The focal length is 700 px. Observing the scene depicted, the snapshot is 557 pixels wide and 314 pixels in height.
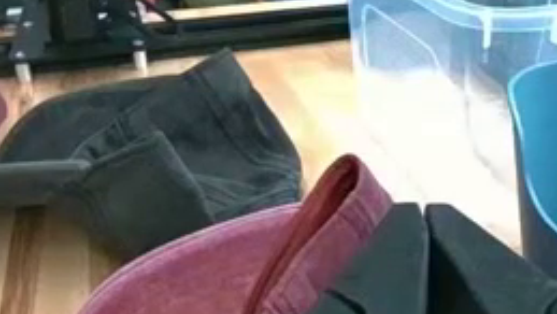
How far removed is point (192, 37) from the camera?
743mm

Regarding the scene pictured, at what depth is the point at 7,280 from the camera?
0.407m

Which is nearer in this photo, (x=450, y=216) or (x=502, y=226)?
(x=450, y=216)

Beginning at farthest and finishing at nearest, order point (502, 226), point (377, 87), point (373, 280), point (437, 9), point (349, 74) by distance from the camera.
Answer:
1. point (349, 74)
2. point (377, 87)
3. point (502, 226)
4. point (437, 9)
5. point (373, 280)

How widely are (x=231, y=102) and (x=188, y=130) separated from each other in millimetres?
34

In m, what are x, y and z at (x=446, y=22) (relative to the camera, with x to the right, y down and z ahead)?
(0.082, -0.066, 0.334)

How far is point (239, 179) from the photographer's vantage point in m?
0.459

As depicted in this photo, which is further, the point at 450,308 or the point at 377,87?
the point at 377,87

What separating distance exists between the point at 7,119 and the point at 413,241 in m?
0.568

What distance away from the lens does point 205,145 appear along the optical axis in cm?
48.0

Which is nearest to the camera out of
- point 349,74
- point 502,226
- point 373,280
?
point 373,280

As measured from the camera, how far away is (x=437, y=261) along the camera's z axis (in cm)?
8.6

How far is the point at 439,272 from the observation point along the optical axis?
3.35 inches

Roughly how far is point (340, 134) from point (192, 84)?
0.130 metres

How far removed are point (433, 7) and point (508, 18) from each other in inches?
1.52

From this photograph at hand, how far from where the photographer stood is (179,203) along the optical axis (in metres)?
0.382

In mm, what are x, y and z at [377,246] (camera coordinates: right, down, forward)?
(13, 11, 88)

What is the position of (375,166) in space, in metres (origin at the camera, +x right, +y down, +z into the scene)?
(0.070, 0.007, 0.499)

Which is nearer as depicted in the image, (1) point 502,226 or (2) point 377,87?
(1) point 502,226

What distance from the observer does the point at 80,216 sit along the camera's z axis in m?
0.399

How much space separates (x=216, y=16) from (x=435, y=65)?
481 mm

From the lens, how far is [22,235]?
0.449 meters

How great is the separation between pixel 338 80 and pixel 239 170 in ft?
0.727
